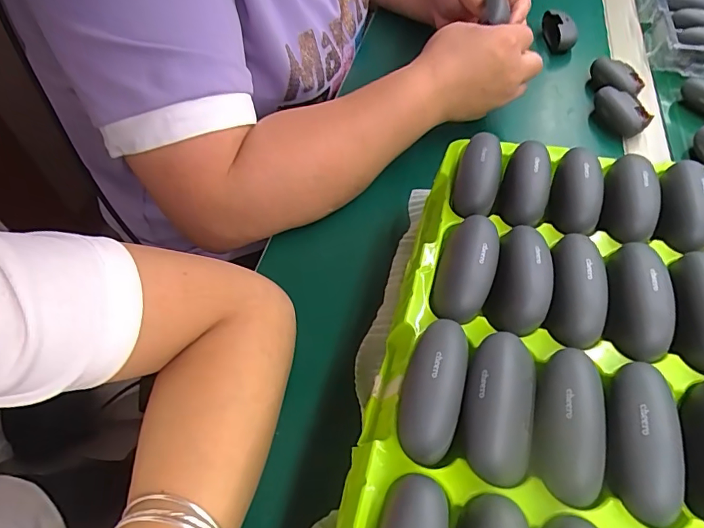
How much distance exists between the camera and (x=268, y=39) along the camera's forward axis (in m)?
0.42

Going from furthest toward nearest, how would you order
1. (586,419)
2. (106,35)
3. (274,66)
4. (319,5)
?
(319,5) > (274,66) > (106,35) > (586,419)

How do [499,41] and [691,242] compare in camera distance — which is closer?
[691,242]

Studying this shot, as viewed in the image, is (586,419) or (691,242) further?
(691,242)

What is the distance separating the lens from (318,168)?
1.220 feet

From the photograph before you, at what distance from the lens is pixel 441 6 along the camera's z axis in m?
0.54

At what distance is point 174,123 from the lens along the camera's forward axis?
336 millimetres

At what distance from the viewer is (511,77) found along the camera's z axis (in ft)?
1.35

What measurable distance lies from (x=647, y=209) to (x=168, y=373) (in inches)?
11.51

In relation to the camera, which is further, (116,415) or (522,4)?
(116,415)

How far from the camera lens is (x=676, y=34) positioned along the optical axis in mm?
502

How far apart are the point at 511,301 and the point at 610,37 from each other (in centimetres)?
44.6

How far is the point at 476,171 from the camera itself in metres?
0.29

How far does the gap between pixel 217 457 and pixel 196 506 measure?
0.02 metres

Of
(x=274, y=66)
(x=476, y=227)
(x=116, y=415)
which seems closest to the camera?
(x=476, y=227)

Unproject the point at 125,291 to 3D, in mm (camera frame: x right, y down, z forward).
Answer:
(-118, 15, 245)

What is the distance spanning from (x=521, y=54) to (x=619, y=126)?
125 millimetres

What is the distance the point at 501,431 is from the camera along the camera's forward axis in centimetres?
20.1

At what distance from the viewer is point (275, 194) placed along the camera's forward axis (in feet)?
1.18

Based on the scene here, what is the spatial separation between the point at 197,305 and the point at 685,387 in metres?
0.25

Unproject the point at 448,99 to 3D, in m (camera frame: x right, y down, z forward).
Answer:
(0.084, -0.143, 0.410)

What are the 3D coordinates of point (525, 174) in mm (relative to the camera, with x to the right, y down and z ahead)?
(106, -55, 288)

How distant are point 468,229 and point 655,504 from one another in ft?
0.49
